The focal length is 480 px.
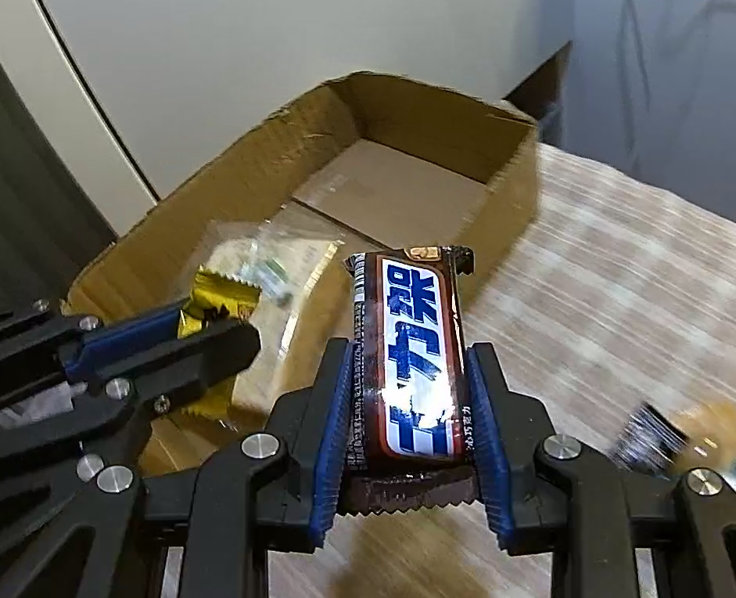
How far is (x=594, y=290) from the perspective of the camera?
0.24 metres

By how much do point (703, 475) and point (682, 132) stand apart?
0.73m

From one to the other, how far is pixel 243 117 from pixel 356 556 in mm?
311

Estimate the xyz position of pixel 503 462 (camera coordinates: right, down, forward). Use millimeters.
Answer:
(23, 29, 80)

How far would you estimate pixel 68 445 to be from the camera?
96 millimetres

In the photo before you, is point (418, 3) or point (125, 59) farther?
point (418, 3)

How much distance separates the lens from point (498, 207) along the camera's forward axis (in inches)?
8.89

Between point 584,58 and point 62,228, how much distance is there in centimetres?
74.9

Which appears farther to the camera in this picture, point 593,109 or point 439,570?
point 593,109

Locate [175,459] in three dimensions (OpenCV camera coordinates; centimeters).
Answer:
(-10.2, 8.7, 23.4)

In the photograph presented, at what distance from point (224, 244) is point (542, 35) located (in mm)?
554

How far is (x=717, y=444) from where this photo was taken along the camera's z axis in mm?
163

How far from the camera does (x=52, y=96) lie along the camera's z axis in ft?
0.76

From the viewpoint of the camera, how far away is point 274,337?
231mm

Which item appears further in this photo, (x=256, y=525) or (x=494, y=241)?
(x=494, y=241)

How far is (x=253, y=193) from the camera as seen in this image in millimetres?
322

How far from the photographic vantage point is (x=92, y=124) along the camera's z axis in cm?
26.2

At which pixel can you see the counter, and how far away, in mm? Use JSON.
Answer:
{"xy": [673, 286], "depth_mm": 224}
